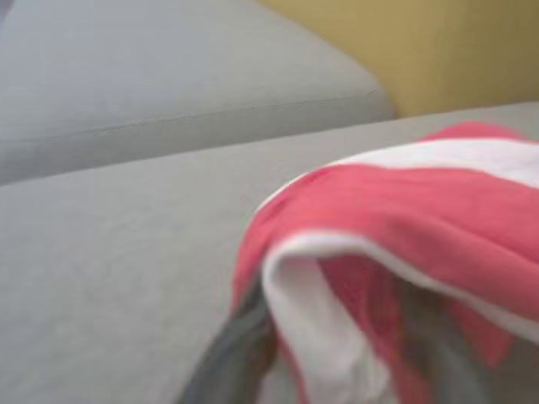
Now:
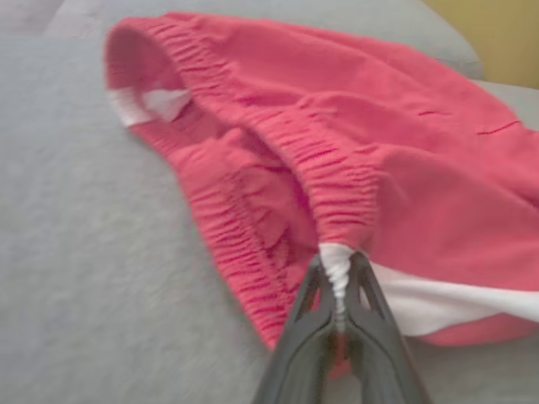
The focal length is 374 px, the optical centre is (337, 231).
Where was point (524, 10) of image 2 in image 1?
[412, 29]
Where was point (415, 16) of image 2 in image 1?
[302, 60]
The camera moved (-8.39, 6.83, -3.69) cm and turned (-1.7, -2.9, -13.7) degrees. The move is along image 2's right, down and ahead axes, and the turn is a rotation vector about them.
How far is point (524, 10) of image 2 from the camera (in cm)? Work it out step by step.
Match in image 1: (412, 29)
Lens distortion: too large to triangulate
Estimated depth ~ 57.9 cm
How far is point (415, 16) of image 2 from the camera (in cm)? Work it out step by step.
Match in image 1: (302, 60)
Lens distortion: small
With the camera's turn undone = (302, 60) rotated by (1.7, 2.9, 13.7) degrees = (364, 45)
Shift in x = 364 - 415 = -51 px
Pixels from centre = 364 - 337 = 27 px
Depth = (focal length * move right - pixels from centre * move ahead) / shift = (374 * (-8.39) - 27 * (-3.69)) / (-51) = (-3137.86 - (-99.63)) / (-51) = -3038.23 / (-51) = 59.6 cm
